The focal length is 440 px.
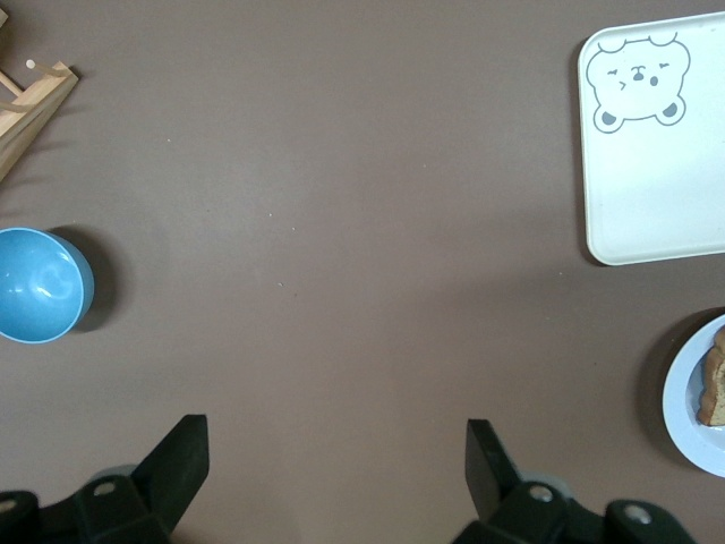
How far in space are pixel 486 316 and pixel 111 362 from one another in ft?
1.589

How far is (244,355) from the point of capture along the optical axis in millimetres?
560

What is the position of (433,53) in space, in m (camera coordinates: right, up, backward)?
(0.077, 0.256, -0.501)

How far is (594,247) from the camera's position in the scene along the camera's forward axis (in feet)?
1.727

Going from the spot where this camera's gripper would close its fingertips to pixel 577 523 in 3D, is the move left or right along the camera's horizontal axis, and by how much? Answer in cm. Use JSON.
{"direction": "right", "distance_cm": 5.9}

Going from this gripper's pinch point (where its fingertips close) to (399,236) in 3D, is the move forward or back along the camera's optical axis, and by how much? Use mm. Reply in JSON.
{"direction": "forward", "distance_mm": 369}

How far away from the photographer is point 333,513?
0.591 m

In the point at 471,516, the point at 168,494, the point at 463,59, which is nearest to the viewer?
the point at 168,494

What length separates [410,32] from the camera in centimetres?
49.8

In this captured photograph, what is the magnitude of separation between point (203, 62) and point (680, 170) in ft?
1.881

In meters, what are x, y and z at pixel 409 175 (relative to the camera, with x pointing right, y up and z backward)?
(0.052, 0.121, -0.522)

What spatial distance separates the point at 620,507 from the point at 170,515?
4.62 inches

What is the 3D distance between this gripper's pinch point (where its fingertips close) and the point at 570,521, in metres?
0.087

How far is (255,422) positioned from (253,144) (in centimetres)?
35.2

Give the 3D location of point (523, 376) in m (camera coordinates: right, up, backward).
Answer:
(0.200, -0.127, -0.556)

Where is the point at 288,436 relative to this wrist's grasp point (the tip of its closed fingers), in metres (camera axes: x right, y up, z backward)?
(-0.092, -0.148, -0.411)

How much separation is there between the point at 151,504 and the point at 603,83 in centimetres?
58.1

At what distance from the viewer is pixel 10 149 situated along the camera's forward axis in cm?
51.0

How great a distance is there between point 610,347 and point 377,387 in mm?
297

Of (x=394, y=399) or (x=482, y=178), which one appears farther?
(x=394, y=399)

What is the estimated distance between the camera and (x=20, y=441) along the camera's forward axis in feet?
1.921

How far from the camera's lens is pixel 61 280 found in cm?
53.5

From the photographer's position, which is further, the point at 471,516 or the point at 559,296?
the point at 471,516

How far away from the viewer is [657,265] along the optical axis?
1.744 feet

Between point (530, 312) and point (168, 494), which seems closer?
point (168, 494)

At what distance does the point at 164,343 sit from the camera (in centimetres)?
56.0

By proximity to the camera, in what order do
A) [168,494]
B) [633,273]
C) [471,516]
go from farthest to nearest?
1. [471,516]
2. [633,273]
3. [168,494]
